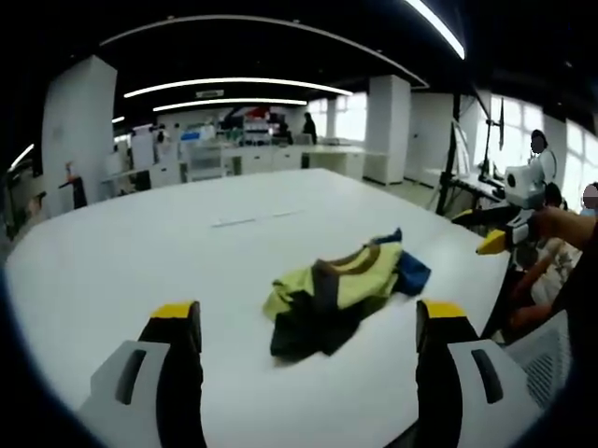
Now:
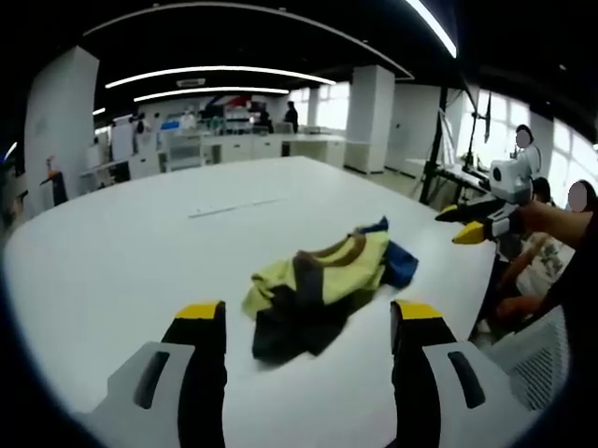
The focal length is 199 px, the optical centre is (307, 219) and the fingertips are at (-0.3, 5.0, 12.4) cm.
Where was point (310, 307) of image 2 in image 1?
[326, 311]
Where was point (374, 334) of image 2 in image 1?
[385, 337]
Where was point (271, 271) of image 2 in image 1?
[291, 277]
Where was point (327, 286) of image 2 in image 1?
[342, 292]
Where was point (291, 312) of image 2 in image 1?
[308, 315]
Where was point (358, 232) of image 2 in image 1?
[373, 243]
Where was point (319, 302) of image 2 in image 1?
[333, 307]
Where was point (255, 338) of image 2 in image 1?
[273, 338]
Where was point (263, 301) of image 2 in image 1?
[283, 304]
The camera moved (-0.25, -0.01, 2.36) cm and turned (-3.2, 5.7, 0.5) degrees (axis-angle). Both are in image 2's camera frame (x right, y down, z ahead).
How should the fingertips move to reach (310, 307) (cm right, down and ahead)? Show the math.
In image 1: (326, 311)
Lens distortion: too large to triangulate
Depth ≈ 21.3 cm
Right of the camera ≈ 0.4 cm
Down from the camera ≈ 10.1 cm
From the fingertips = (right, down, depth) − fingertips = (0.4, 10.1, 21.3) − (-0.3, 5.0, 12.4) = (0.7, 5.1, 8.9) cm
Between the fingers? no
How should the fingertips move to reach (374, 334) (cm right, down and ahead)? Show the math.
In image 1: (385, 337)
Lens distortion: too large to triangulate
Depth ≈ 21.3 cm
Right of the camera ≈ 8.6 cm
Down from the camera ≈ 14.7 cm
From the fingertips = (right, down, depth) − fingertips = (8.6, 14.7, 21.3) − (-0.3, 5.0, 12.4) = (8.9, 9.7, 8.9) cm
Between the fingers? no
